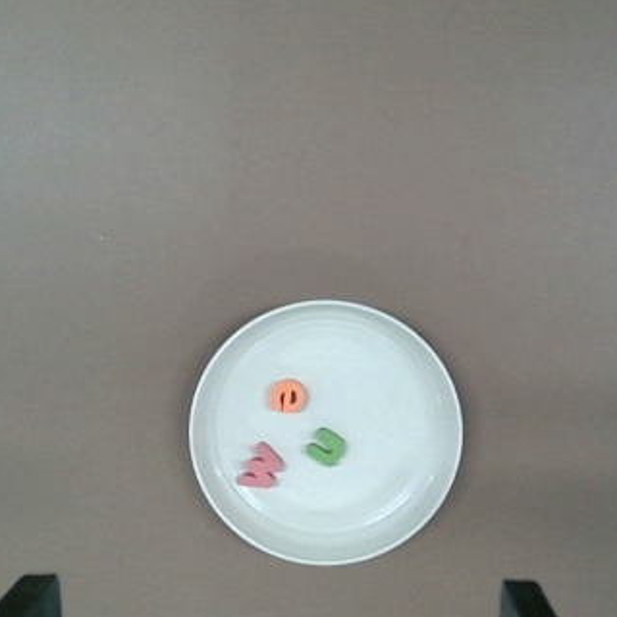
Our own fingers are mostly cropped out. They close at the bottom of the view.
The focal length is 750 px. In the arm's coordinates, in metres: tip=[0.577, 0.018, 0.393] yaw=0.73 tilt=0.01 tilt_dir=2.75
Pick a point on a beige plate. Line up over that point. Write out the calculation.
Beige plate: pixel (400, 380)
Spot straight below the gripper: (319, 351)
Offset right in the picture ≈ 0.059 m
Offset up in the picture ≈ -0.022 m
Picture right, in the arm's axes = (cos(yaw), sin(yaw)) = (cos(0.73), sin(0.73)) = (0.745, 0.667)
Picture up, in the arm's axes = (-sin(yaw), cos(yaw)) = (-0.667, 0.745)
Move = offset right × picture right + offset up × picture up = 0.059 × (0.745, 0.667) + (-0.022) × (-0.667, 0.745) = (0.059, 0.023) m
New position = tip + move = (0.577, 0.018) + (0.059, 0.023) = (0.636, 0.041) m
Length of the move = √(0.059² + 0.023²) = 0.063 m
Lined up before moving (within 0.02 m)? 0.063 ≥ 0.02, so no
